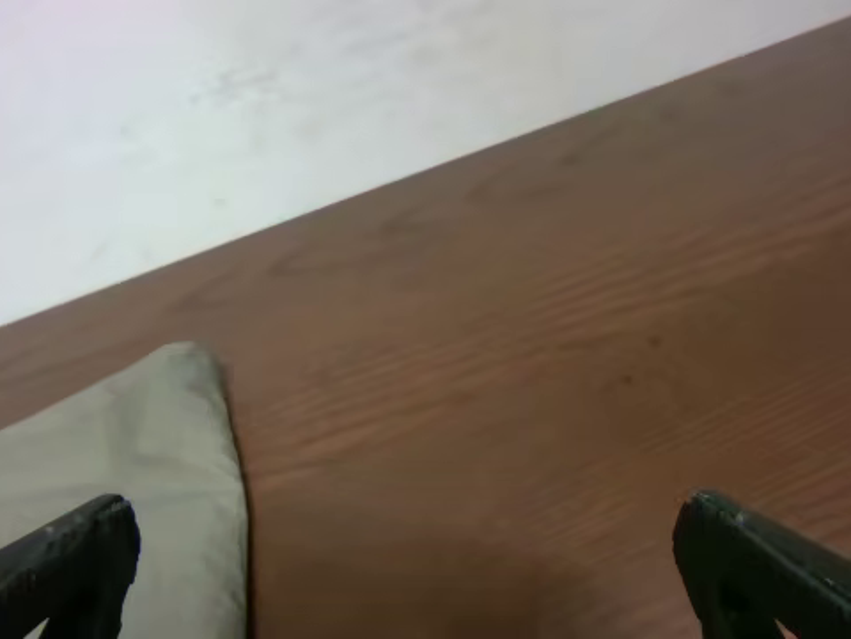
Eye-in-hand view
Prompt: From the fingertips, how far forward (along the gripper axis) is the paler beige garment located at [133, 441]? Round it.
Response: 20 cm

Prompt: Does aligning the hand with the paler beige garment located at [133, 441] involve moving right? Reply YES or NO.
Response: NO

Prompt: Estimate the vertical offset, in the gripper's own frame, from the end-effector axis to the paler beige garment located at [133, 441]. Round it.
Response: down: 14 cm

